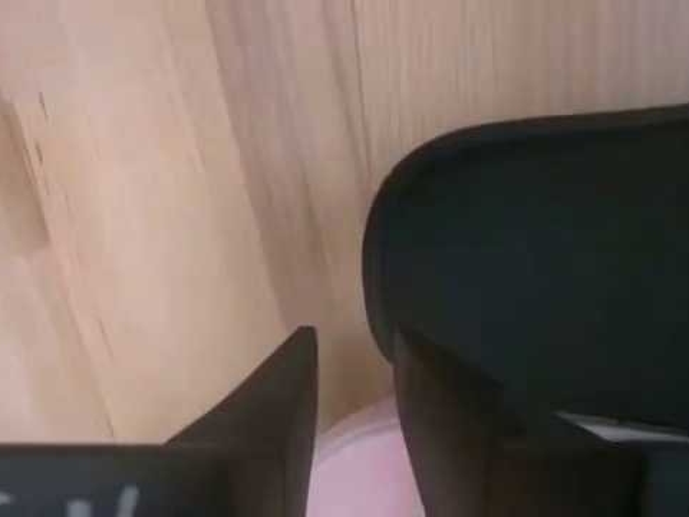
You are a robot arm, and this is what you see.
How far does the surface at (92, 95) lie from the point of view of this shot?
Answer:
20.9 cm
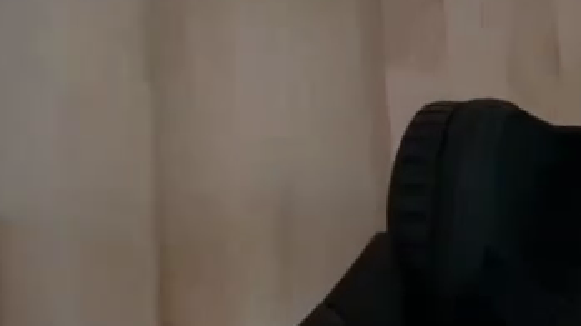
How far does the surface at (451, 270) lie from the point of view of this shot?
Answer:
8.7 cm
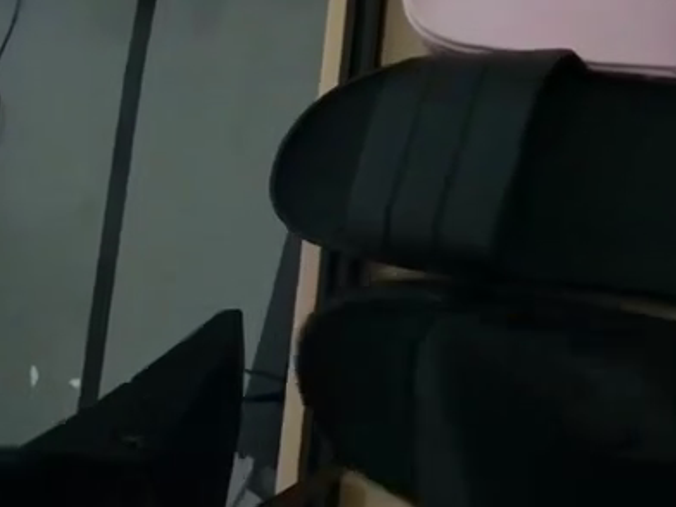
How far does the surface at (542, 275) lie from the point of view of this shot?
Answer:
21.8 cm
